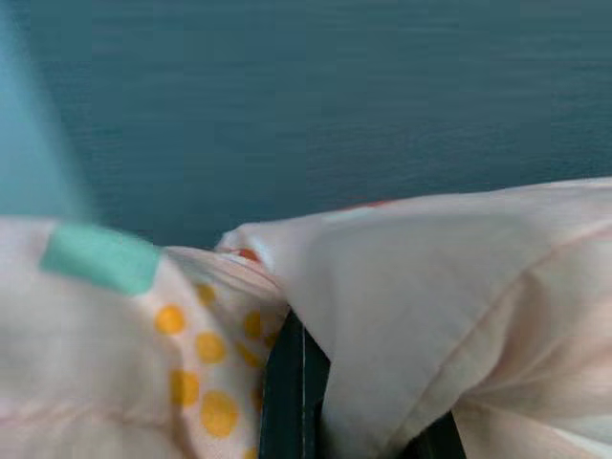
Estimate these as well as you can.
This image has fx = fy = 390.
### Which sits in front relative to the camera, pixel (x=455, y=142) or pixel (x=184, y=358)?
Pretty sure it's pixel (x=184, y=358).

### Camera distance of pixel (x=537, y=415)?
Close to 0.085m.

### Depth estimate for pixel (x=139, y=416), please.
About 0.070m.

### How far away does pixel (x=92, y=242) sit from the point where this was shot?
0.081m from the camera.

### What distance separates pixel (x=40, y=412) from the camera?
The camera is 0.064m from pixel (x=40, y=412).

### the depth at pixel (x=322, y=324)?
Looks like 0.071m.

